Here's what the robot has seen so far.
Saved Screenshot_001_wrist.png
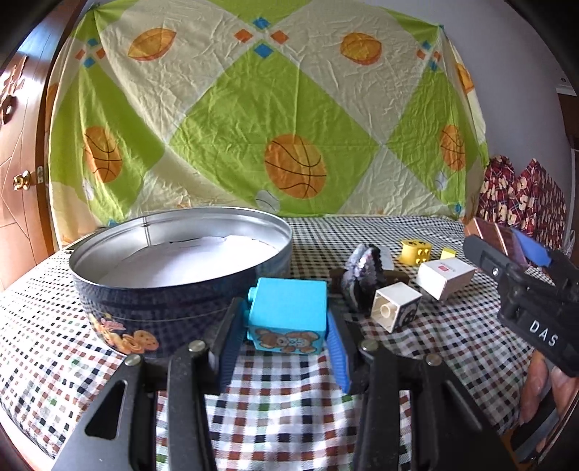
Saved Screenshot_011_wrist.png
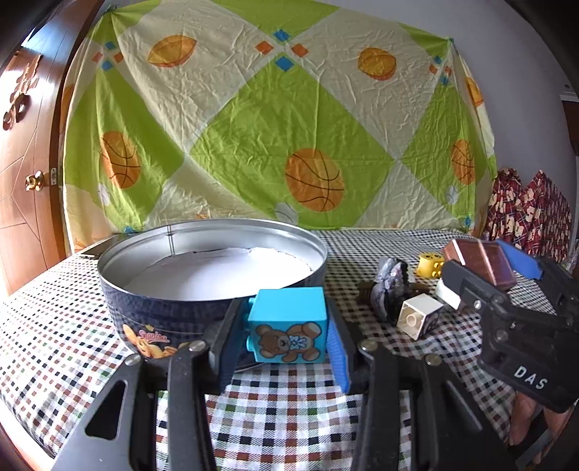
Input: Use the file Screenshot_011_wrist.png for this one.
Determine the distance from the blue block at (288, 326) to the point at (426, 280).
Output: The distance is about 311 millimeters.
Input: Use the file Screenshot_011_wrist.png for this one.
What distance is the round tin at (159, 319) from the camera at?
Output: That's 125 millimeters.
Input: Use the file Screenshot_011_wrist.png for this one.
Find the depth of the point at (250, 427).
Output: About 105 millimeters from the camera.
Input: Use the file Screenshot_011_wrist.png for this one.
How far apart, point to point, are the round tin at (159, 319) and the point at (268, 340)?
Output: 78 millimeters or so.
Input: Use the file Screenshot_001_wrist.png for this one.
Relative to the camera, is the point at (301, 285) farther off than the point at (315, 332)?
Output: Yes
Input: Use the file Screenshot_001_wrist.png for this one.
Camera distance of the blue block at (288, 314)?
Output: Its depth is about 104 millimeters.
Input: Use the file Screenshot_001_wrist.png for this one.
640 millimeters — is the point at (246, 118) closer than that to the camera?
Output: Yes
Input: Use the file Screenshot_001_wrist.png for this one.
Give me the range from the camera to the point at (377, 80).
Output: About 436 millimeters from the camera.
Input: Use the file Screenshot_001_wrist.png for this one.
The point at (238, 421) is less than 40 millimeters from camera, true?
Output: No
